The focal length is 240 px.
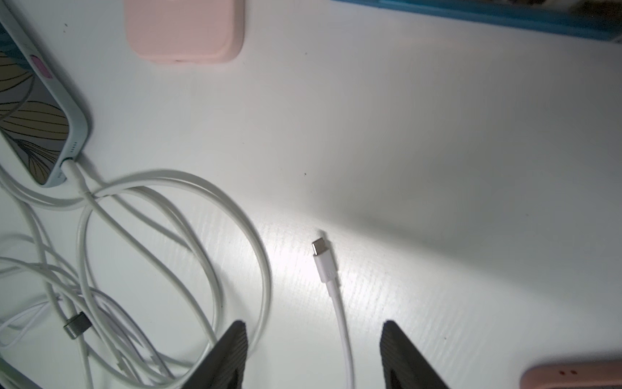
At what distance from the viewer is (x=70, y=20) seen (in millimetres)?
175

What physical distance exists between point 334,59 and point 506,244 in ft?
0.41

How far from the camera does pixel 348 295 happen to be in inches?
5.85

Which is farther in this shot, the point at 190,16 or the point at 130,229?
the point at 130,229

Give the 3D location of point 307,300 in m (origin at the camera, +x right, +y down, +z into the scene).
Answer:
(-0.002, 0.064, 0.157)

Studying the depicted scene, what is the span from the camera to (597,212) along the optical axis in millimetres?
109

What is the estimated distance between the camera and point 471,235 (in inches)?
4.90

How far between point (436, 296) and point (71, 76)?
286mm

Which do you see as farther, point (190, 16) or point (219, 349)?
point (190, 16)

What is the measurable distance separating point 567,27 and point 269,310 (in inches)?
7.96

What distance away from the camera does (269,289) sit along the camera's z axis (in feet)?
0.54

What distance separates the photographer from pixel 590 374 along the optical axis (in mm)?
114

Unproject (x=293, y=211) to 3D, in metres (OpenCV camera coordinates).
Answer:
(-0.011, 0.010, 0.150)

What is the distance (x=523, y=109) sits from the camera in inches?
4.34

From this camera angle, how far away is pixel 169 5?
141 millimetres

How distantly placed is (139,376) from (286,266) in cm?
17.5

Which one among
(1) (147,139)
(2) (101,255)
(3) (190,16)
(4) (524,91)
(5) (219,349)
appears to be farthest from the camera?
(2) (101,255)

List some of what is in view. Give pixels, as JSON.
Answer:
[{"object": "charging cable", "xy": [340, 318]}]
